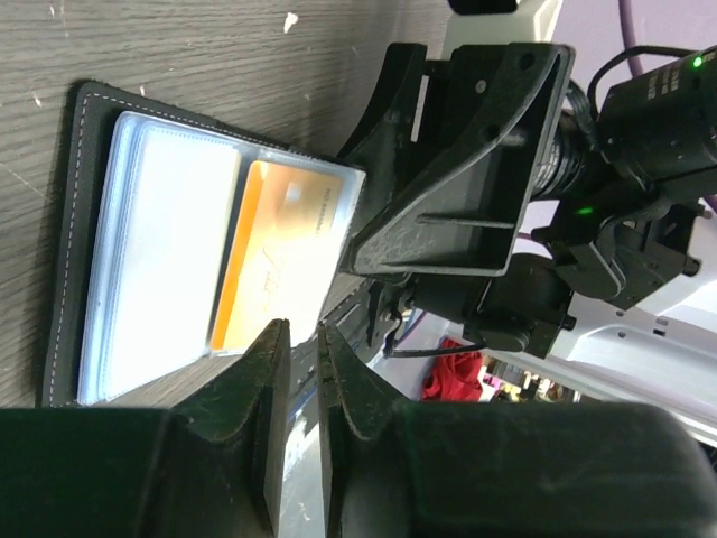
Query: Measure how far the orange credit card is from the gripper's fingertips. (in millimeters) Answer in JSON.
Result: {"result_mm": 87}
